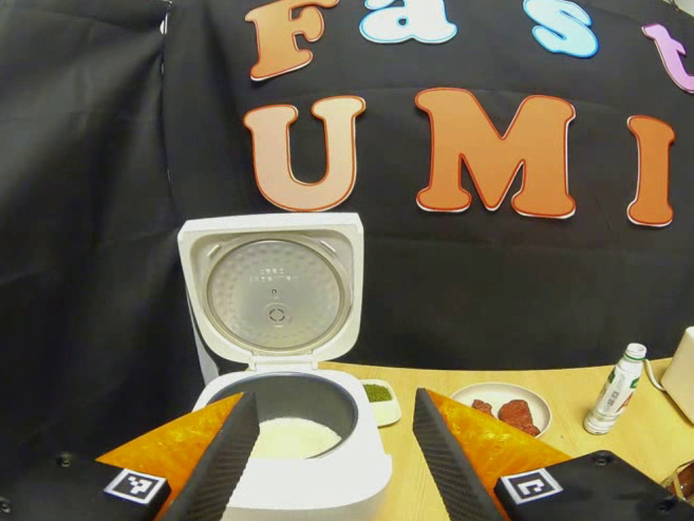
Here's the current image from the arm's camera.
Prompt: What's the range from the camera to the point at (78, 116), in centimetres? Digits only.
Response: 55.8

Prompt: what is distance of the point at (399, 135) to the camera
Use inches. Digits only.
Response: 27.4

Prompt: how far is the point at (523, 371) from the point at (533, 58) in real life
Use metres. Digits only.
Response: 0.824

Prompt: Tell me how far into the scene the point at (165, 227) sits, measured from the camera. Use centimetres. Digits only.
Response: 91.5

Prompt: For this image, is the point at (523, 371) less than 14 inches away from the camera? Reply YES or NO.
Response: NO.

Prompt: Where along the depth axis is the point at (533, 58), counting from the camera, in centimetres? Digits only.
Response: 54.8

